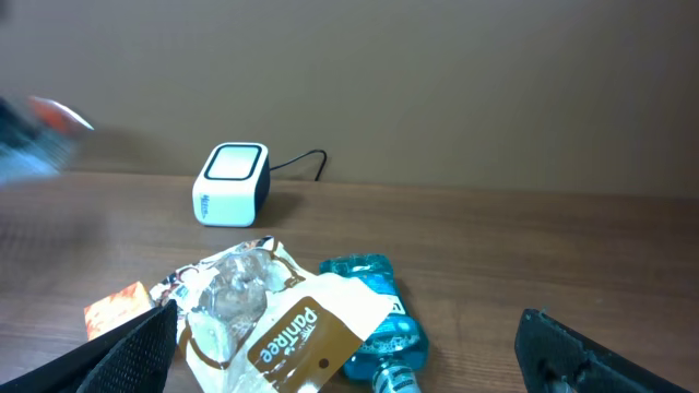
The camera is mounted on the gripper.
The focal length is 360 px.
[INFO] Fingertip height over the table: 188 mm
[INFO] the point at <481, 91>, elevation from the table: 163 mm
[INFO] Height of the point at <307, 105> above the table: 136 mm
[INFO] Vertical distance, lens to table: 261 mm
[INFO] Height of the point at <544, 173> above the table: 33 mm
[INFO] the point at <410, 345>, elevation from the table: 32 mm
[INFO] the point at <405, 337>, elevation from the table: 35 mm
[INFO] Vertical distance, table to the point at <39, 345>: 0 mm
